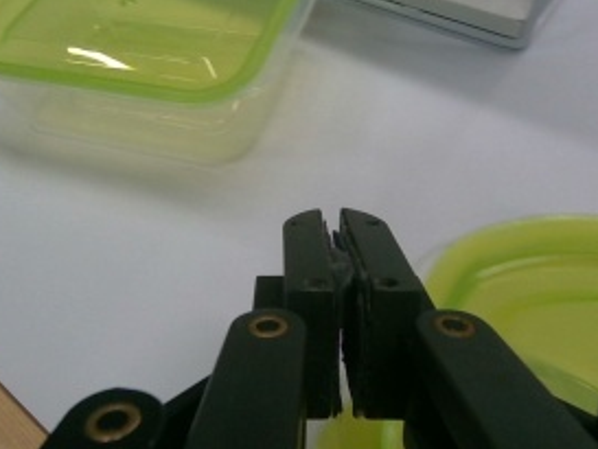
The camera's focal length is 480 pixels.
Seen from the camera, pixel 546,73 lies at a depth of 222 mm.
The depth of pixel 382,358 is 77 mm.
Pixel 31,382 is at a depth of 170 mm.
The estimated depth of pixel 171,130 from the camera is 228 mm.
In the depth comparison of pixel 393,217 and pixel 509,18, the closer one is pixel 393,217.
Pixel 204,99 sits 169 mm from the camera.
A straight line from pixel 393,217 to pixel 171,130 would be 114 mm long.
